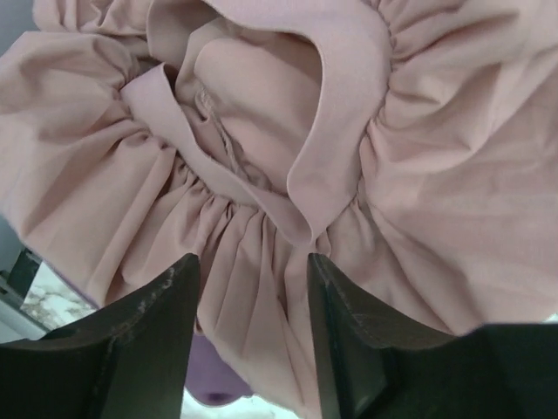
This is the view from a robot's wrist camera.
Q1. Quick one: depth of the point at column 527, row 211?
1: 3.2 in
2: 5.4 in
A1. 2

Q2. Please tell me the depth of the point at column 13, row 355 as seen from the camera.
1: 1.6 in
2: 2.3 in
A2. 1

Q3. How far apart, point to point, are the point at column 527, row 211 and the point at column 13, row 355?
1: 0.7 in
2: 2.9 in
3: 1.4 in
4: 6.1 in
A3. 4

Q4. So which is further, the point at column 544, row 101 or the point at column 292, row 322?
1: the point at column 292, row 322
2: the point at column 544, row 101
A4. 1

